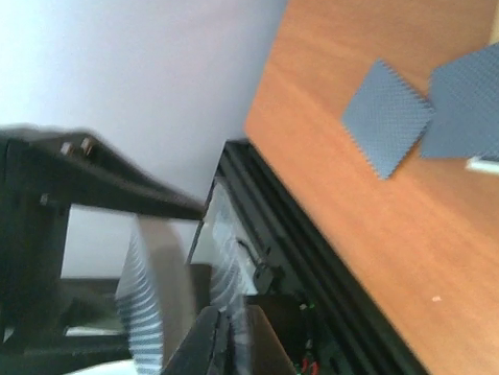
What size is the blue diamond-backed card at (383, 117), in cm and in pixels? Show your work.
True size ≈ 6.0 cm
Edge pixels: (360, 148), (407, 86)
Apparent size = √((407 - 360)² + (148 - 86)²) = 78 px
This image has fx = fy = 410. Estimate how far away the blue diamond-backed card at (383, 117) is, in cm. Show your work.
Depth = focal length × true size / apparent size = 410 × 6.0 / 78 = 31.5 cm
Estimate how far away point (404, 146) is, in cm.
29.3
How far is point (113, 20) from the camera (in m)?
0.478
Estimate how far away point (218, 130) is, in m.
0.598
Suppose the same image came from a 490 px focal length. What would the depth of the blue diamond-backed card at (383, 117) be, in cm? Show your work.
Depth = focal length × true size / apparent size = 490 × 6.0 / 78 = 37.7 cm
